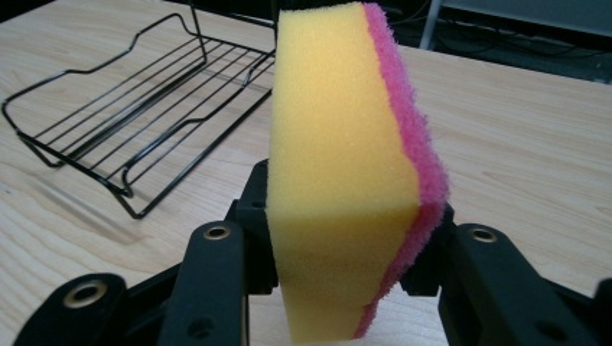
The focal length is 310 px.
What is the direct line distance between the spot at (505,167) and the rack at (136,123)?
It comes to 0.335 meters.
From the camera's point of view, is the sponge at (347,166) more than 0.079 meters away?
nope
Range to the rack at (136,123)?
Its depth is about 0.306 meters.
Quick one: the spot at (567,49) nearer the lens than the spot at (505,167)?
nope
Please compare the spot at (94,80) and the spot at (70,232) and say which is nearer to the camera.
It looks like the spot at (70,232) is nearer.
